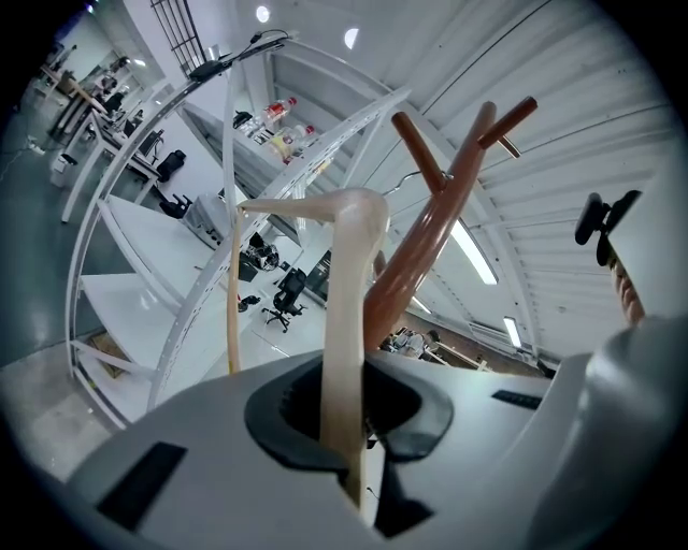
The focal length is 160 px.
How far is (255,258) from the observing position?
1.17 m

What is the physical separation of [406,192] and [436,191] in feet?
7.93

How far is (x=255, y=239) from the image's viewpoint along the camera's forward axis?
48.43 inches

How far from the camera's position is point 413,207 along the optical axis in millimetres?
2302

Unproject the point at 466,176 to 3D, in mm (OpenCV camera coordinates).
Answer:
(124, -98, 126)

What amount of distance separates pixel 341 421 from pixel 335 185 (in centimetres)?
125.3

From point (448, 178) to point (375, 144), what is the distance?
218.6cm

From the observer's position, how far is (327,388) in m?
0.08

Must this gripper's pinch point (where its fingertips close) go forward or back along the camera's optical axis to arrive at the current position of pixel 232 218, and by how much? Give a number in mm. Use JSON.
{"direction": "forward", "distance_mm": 182}

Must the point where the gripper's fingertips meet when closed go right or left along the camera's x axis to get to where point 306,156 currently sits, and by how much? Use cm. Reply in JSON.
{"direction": "left", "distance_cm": 9.0}

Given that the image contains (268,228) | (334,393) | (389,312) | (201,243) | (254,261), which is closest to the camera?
(334,393)

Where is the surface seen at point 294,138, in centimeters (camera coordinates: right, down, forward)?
(-14.3, -39.3, 38.0)

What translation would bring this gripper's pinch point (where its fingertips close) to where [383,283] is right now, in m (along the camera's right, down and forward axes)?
(0.022, -0.046, 0.009)

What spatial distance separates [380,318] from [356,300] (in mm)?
31

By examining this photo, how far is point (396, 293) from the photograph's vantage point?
0.12m

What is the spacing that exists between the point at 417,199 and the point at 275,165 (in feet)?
7.45

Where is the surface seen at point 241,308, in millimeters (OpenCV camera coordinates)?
(-859, 301, 1221)

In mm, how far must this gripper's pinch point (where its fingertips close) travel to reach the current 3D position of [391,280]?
56

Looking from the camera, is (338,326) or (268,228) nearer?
(338,326)

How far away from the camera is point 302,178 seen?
35.4cm

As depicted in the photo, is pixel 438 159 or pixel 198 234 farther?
pixel 438 159

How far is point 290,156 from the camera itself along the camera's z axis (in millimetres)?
400

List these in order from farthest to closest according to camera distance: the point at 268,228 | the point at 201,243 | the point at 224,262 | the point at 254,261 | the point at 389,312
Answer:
the point at 268,228
the point at 254,261
the point at 201,243
the point at 224,262
the point at 389,312

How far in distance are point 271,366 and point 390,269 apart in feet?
0.34

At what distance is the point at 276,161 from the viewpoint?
34.5cm

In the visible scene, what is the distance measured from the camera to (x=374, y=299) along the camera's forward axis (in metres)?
0.12

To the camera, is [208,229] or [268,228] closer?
[208,229]
